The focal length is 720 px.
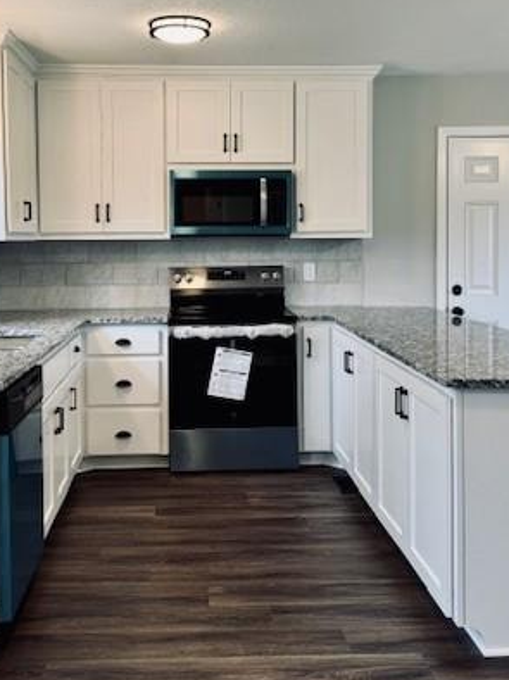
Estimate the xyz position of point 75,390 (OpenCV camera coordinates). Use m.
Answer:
(-0.93, 0.26, 3.75)

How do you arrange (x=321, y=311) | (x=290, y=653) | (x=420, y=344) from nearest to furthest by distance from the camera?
(x=290, y=653) → (x=420, y=344) → (x=321, y=311)

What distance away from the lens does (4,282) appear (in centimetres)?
448

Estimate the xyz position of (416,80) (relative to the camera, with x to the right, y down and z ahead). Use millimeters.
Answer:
(1044, -1669, 4525)

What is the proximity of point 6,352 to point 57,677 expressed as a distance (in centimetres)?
118

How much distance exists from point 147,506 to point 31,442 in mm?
1159

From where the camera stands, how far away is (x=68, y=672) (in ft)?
7.48

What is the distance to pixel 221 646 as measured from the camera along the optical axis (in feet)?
7.97

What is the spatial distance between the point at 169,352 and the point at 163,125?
1.36 metres

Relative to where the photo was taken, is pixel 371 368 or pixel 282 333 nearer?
pixel 371 368

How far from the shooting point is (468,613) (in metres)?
2.37

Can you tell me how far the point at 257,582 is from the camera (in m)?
2.86

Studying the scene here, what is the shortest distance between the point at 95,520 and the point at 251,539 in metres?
0.76

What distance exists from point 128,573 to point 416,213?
287 cm

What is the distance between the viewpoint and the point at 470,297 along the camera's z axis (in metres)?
4.68

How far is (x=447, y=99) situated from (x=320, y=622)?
11.0ft

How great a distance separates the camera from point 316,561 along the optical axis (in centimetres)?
304

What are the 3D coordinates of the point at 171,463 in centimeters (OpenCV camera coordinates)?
(-47, 68, 414)

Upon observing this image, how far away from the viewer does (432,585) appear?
8.49ft

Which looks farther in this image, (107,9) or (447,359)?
(107,9)

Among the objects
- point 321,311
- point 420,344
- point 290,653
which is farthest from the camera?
point 321,311

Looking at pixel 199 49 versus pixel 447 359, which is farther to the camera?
pixel 199 49

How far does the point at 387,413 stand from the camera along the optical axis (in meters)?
3.07
